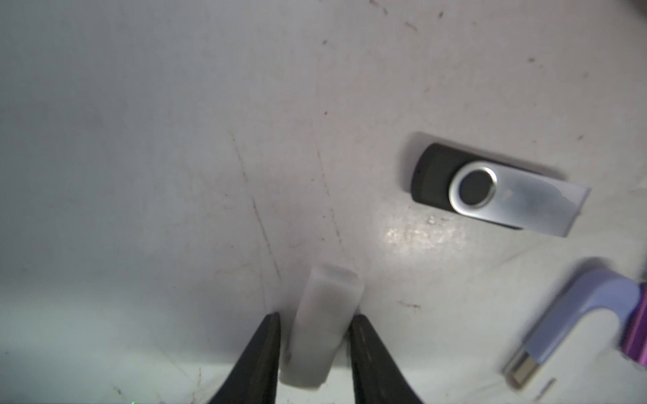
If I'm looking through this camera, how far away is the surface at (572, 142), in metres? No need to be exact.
about 0.08 m
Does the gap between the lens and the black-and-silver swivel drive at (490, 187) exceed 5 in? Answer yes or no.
no
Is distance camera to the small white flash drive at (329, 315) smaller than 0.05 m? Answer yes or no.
no
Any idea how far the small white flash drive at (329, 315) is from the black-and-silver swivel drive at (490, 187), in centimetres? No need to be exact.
about 7 cm
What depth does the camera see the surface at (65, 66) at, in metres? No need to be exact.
about 0.07 m
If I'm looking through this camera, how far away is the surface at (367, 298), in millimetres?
about 93 mm
